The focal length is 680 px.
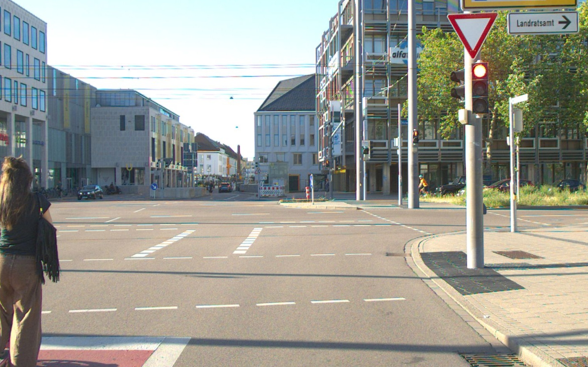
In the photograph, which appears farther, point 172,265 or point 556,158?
point 556,158

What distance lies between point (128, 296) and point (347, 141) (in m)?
64.3

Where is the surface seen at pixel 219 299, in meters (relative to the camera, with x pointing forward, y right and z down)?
(8.51, -0.92, 1.38)

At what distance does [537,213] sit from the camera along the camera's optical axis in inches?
1006

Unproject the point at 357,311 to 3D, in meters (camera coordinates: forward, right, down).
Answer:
(7.84, 0.74, 1.41)

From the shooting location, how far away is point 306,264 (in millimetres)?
11846

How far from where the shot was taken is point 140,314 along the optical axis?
7.65m

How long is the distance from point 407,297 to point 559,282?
2.30 m

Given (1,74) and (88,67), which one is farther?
(1,74)

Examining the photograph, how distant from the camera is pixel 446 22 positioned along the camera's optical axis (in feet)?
36.3

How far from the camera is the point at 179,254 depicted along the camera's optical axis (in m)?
13.3

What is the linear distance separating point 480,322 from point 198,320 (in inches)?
119

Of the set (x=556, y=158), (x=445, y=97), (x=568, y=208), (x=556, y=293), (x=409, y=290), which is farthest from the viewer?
(x=556, y=158)

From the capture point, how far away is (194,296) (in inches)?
346

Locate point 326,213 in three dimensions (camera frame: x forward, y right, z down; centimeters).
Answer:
(2646, 126, 111)

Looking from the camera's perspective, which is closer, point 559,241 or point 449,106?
point 559,241

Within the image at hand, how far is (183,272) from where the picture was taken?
10.8 meters

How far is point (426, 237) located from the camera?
16.7 metres

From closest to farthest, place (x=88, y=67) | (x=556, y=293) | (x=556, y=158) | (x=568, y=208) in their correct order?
(x=556, y=293)
(x=568, y=208)
(x=88, y=67)
(x=556, y=158)

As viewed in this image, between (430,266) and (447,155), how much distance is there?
187ft

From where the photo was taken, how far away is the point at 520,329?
21.6 feet

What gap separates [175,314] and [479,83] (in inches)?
2117

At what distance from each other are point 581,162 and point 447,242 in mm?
63448
